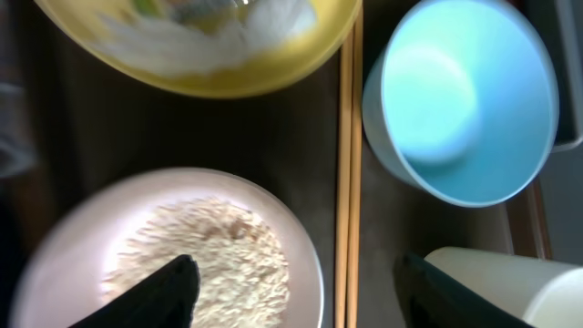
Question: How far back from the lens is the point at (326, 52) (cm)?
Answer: Around 17.2 cm.

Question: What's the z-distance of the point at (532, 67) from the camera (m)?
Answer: Approximately 0.182 m.

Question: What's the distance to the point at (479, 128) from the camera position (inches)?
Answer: The depth is 8.3 in.

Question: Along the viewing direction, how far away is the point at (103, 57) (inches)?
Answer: Depth: 5.6 in.

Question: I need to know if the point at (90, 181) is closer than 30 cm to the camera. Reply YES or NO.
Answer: YES

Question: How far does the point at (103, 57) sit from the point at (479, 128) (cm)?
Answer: I'd say 23.6 cm.

